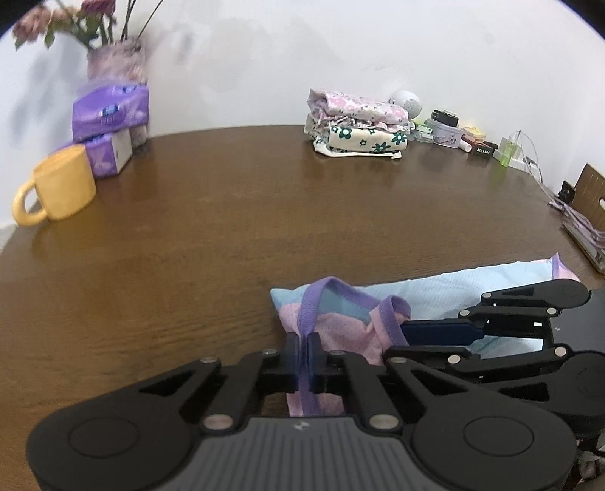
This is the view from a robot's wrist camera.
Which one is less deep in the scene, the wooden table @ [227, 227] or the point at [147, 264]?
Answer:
the point at [147, 264]
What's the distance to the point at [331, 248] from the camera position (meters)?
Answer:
0.277 m
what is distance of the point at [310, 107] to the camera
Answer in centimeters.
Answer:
48.7 cm
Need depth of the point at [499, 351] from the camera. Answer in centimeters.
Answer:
19.1 cm
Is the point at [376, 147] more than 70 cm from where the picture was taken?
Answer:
no
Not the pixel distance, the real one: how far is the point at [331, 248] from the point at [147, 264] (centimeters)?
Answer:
18.0 cm
